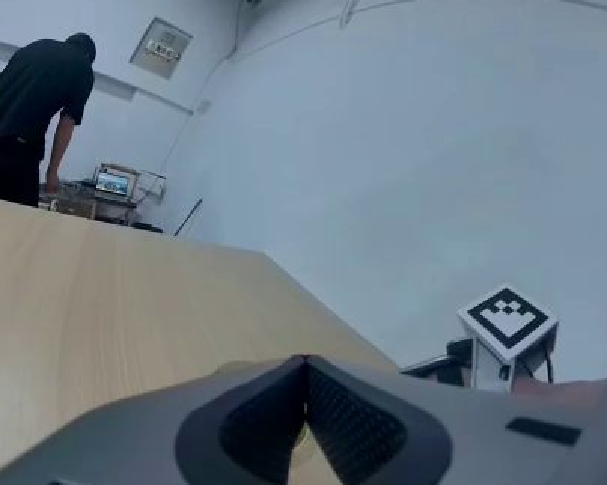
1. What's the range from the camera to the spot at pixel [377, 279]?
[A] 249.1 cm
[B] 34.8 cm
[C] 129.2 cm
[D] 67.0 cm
[D]
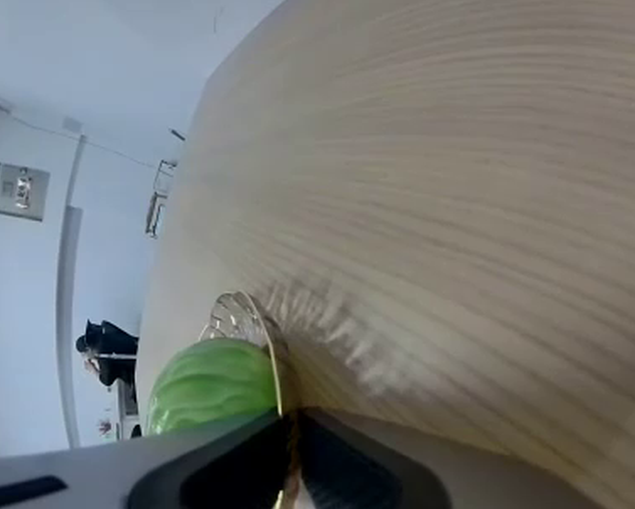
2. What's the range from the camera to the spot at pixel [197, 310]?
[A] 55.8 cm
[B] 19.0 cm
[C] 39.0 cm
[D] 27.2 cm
[D]
